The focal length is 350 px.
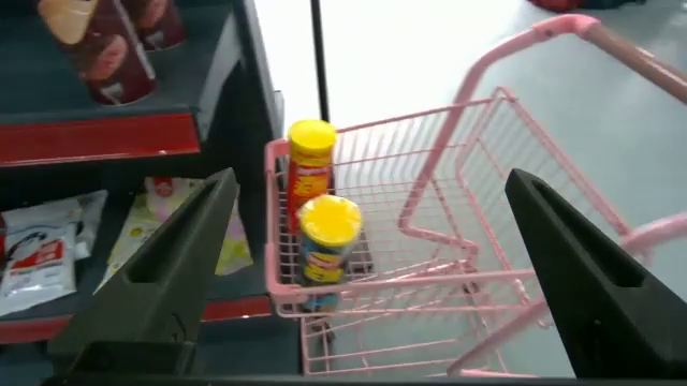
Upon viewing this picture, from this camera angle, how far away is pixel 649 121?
6.175ft

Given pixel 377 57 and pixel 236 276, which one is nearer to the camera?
pixel 236 276

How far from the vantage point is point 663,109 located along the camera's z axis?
1952mm

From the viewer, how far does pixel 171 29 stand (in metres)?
0.44

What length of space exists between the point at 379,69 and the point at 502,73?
782 mm

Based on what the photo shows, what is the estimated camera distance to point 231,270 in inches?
27.63

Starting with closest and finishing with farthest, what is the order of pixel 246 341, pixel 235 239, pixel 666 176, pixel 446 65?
pixel 235 239
pixel 246 341
pixel 666 176
pixel 446 65

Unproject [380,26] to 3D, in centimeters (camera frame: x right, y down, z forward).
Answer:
(28.6, -124.8, 262.9)

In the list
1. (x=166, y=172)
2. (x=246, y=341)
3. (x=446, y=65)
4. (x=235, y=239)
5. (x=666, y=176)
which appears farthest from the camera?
(x=446, y=65)

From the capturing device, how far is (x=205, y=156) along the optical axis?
2.554 ft

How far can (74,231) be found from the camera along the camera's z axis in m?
0.73

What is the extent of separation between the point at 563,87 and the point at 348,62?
4.340ft

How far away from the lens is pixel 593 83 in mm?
2137

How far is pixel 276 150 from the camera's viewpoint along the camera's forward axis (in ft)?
2.09

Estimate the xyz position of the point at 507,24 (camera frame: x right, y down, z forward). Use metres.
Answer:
(1.267, -1.302, 2.702)

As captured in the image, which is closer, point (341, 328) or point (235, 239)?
point (235, 239)

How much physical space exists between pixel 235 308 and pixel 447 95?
5.944 ft

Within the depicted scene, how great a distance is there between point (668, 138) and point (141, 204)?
2.35m

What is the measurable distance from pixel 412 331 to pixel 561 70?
6.701 feet

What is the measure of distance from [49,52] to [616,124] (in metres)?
2.33

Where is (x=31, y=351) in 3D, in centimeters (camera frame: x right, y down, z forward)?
(-88.0, 44.8, 100.5)

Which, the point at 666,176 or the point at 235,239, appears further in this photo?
the point at 666,176

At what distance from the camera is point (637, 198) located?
1533mm
